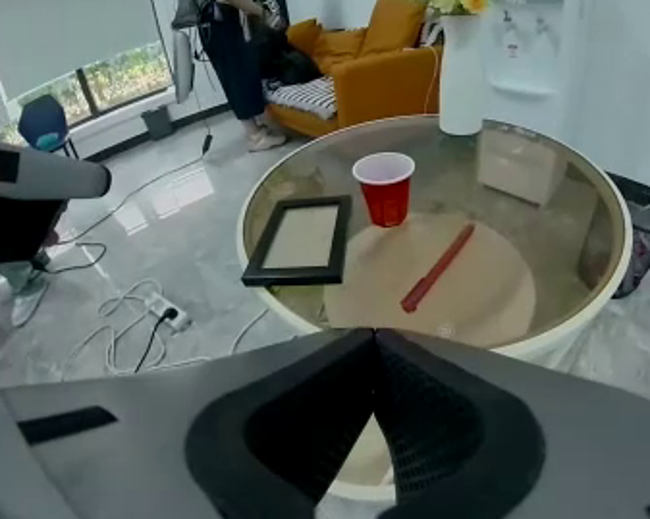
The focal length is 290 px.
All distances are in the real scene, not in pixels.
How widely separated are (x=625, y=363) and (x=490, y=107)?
88.5 cm

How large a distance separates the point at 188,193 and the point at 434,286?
1.61 m

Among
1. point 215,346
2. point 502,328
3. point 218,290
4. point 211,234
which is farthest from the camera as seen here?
point 211,234

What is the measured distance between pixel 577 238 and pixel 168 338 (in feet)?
3.36

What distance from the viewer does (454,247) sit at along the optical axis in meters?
0.31

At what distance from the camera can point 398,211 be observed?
0.34m

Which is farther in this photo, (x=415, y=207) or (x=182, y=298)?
(x=182, y=298)

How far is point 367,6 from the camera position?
1.30 meters

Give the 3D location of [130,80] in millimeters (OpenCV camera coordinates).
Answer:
(-2120, -1701, 2457)

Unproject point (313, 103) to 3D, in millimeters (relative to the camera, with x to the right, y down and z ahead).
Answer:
(-72, -704, 1214)

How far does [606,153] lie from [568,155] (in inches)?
30.13

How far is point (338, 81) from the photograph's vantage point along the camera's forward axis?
0.94 m

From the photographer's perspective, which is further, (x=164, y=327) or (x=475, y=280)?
(x=164, y=327)

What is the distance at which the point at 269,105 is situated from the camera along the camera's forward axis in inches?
64.07

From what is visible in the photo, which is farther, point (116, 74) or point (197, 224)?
point (116, 74)

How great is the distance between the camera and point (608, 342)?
1.741 ft

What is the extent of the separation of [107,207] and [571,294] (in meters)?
2.24

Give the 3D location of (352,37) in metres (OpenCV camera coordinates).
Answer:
(0.118, -1.270, 1.373)

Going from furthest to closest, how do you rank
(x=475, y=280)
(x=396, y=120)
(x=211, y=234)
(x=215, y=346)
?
(x=211, y=234) > (x=215, y=346) > (x=396, y=120) > (x=475, y=280)

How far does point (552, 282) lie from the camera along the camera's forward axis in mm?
259

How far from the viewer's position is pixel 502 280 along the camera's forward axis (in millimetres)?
278

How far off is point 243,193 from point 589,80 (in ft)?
5.25

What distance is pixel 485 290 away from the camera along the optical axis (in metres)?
0.28
